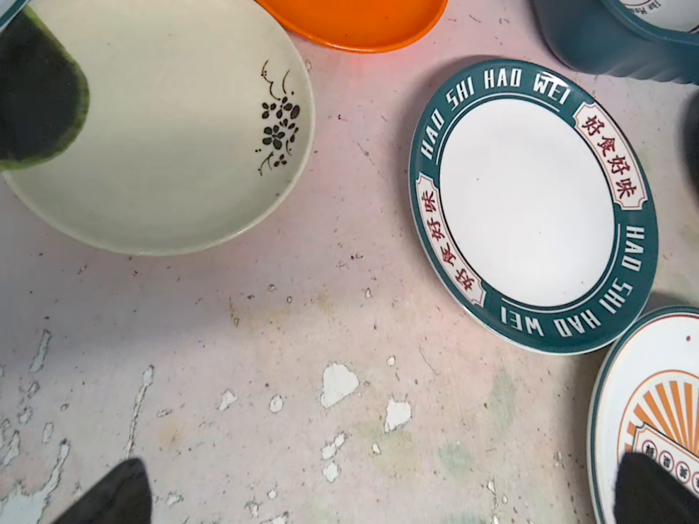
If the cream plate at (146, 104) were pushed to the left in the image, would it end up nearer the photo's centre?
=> No.
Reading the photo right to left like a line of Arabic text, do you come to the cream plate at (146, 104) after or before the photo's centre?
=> After.
